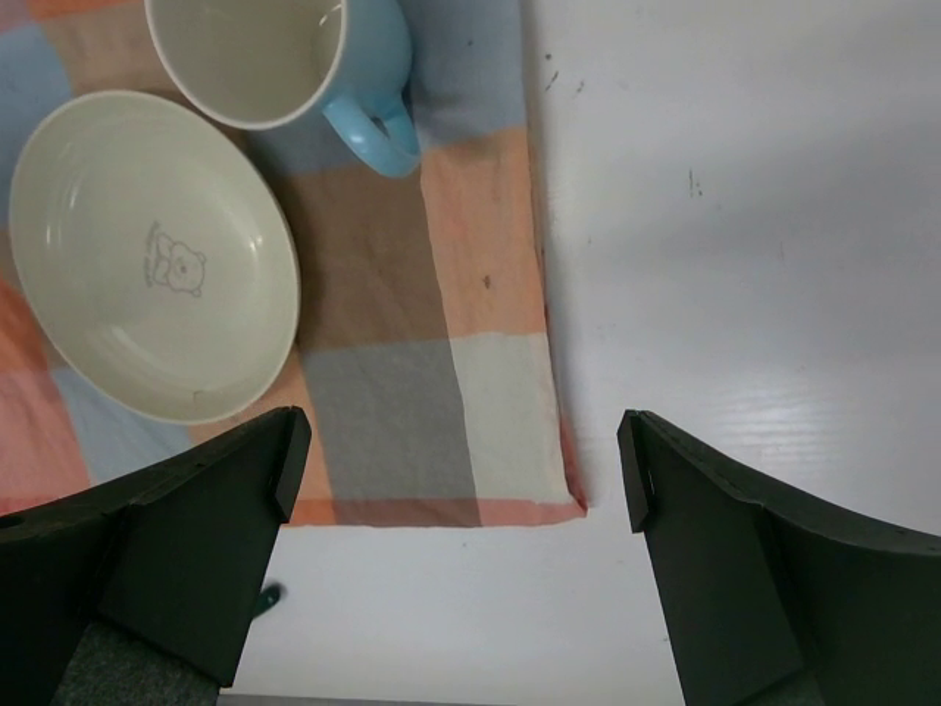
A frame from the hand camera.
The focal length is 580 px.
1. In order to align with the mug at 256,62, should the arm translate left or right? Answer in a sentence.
The mug at 256,62 lies to the gripper's left.
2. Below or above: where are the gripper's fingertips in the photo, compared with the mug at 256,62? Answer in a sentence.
In the photo, the gripper's fingertips are below the mug at 256,62.
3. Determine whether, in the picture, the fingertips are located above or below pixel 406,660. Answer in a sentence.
The fingertips appear above pixel 406,660 in the picture.
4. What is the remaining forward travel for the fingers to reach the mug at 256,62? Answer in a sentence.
Ignoring sideways offset, the mug at 256,62 is ahead of the fingertips along the tool axis by 18.2 cm.
